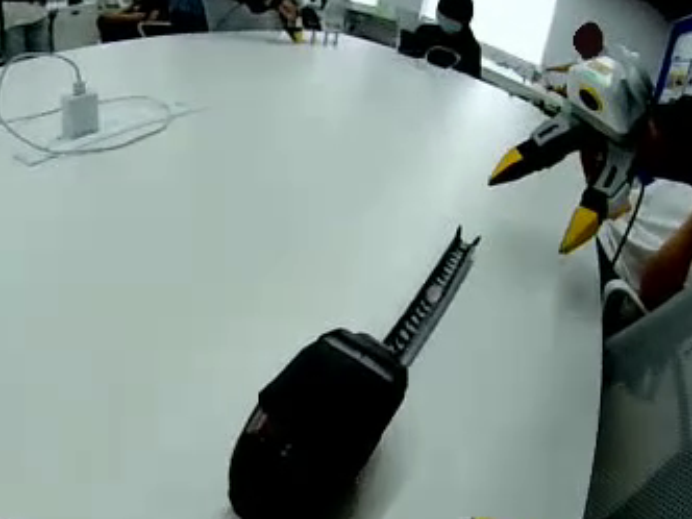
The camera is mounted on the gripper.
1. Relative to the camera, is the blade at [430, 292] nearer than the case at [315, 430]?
No
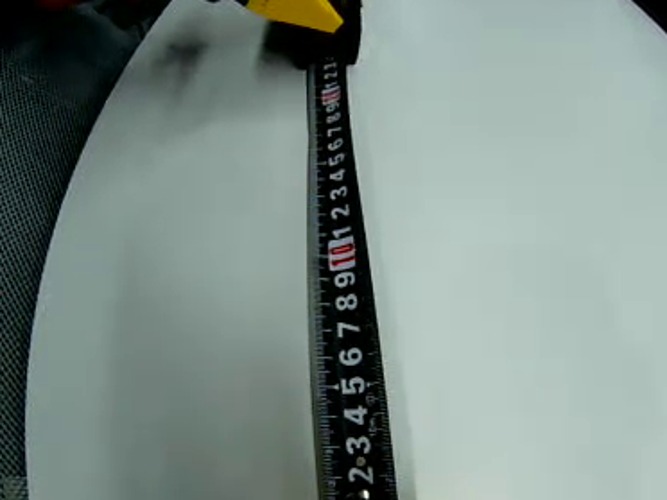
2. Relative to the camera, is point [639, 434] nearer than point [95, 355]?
Yes
